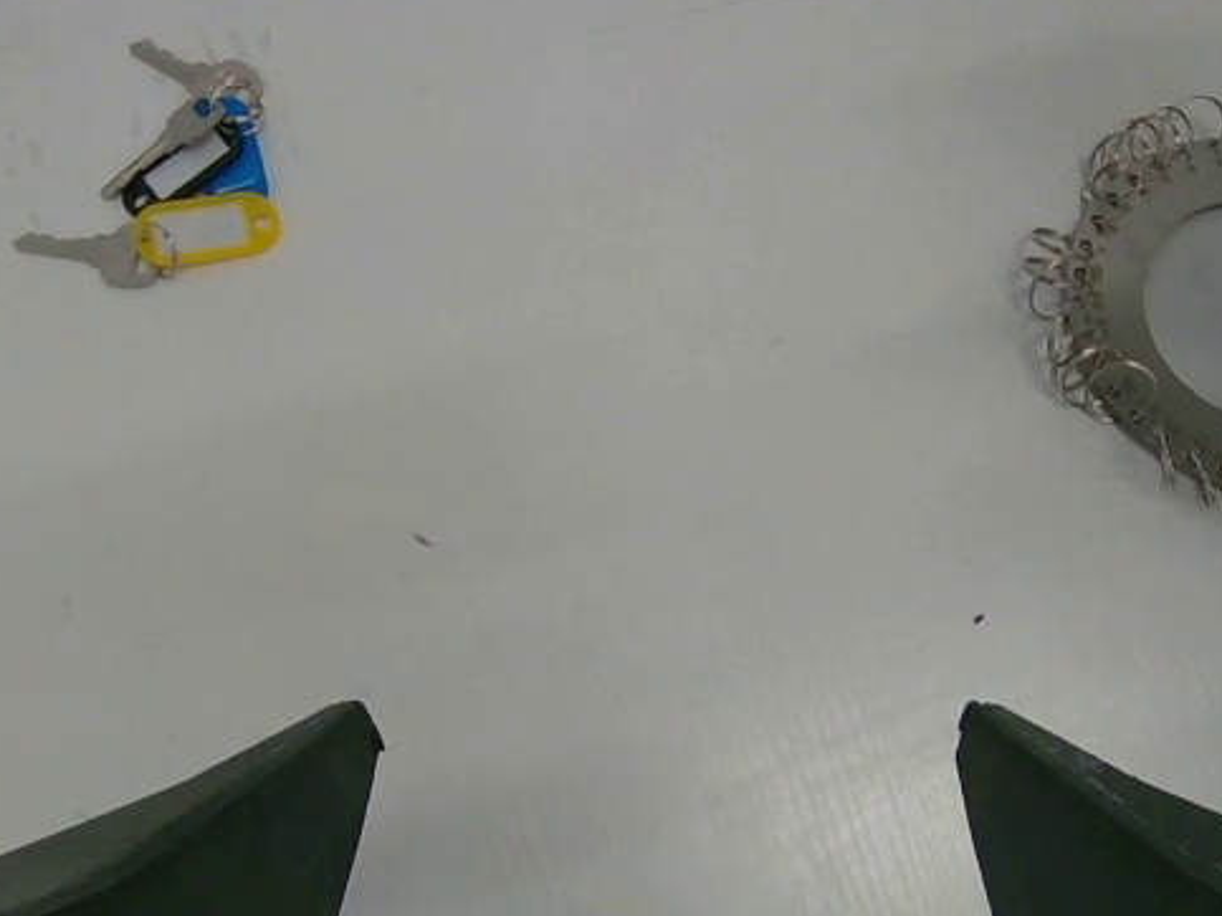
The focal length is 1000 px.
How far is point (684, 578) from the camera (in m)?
0.316
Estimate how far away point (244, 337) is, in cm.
33.4
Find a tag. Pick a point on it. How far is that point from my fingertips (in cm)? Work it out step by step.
Where the fingertips would meet: at (662, 722), depth ~ 14.9 cm
Tag: at (203, 231), depth ~ 33.8 cm
Forward = object depth - fingertip depth = 33.8 - 14.9 = 18.9 cm
Right of the fingertips ~ -16.0 cm
Down from the fingertips ~ -14.6 cm
Distance = sqrt(forward**2 + right**2 + down**2) = sqrt(18.9**2 + (-16.0)**2 + (-14.6)**2) = 28.7 cm
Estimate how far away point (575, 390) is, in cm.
33.1
